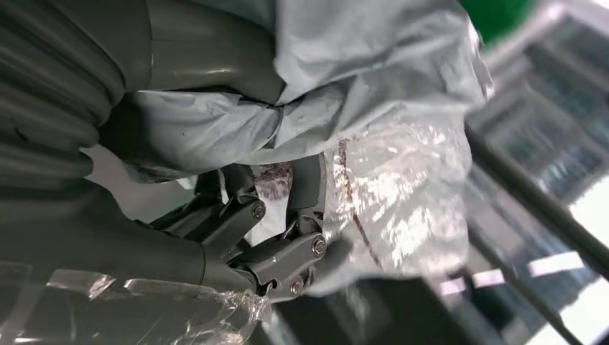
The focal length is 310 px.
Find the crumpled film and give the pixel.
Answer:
(374, 108)

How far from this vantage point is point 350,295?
33.8cm

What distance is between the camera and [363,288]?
33.9 cm

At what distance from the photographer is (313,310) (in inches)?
13.21

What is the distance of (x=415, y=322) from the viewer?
319mm

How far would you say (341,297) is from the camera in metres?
0.338
